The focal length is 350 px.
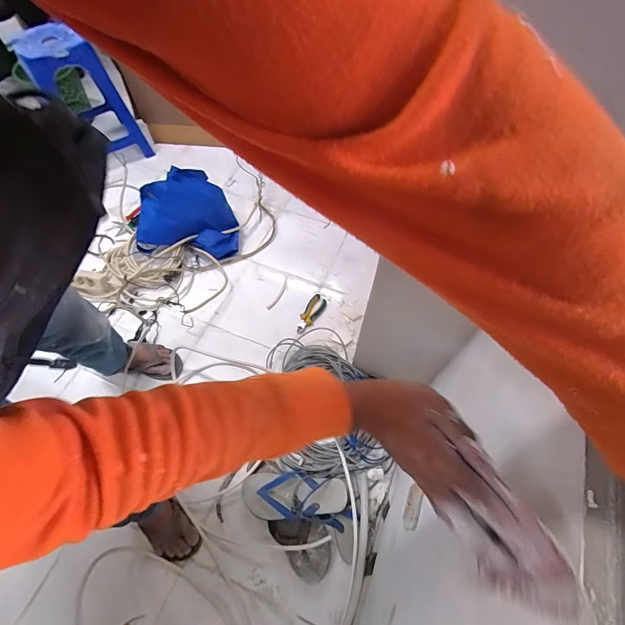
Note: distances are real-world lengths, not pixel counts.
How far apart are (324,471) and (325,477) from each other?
0.019m

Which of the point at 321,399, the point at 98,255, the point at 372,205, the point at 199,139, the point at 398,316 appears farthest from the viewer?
the point at 199,139

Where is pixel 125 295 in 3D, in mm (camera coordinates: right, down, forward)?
(-673, -61, 1277)

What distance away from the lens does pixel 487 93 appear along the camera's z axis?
0.373 feet

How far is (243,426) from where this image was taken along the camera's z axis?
300 mm

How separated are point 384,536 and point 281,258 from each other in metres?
0.974

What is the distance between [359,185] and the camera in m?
0.129

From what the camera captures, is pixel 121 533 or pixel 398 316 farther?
pixel 121 533

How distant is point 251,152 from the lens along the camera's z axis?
15.0 cm

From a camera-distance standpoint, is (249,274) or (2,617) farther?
(249,274)

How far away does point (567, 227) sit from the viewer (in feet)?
0.411

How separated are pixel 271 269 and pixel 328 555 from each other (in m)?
0.935

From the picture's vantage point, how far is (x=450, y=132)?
118mm

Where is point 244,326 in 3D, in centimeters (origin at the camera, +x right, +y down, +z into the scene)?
(-23.7, 4.8, 123.9)

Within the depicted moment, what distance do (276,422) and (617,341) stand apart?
23.7cm

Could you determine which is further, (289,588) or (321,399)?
(289,588)

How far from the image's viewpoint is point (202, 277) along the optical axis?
1318 millimetres

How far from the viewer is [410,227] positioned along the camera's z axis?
0.142 m

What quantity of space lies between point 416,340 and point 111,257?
3.700 ft

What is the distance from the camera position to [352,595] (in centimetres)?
85.5

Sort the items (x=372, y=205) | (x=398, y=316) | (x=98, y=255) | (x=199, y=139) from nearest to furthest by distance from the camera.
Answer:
(x=372, y=205) → (x=398, y=316) → (x=98, y=255) → (x=199, y=139)

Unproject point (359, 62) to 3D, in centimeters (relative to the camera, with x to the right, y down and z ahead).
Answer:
(1.4, -7.6, 10.8)

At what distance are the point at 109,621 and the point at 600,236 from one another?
1173 mm
